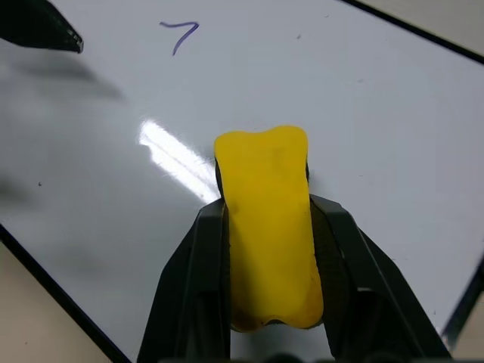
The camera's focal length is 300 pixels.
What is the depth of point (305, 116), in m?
0.143
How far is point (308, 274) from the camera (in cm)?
8.6
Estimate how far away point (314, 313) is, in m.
0.084
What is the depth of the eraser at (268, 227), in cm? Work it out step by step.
True size ~ 6.2 cm
Edge pixels: (259, 132), (278, 321)
Size in the image = sqrt((278 - 259)**2 + (321 - 132)**2) = 190 px
Depth = focal length * true size / size in the image = 300 * 6.2 / 190 = 9.8 cm
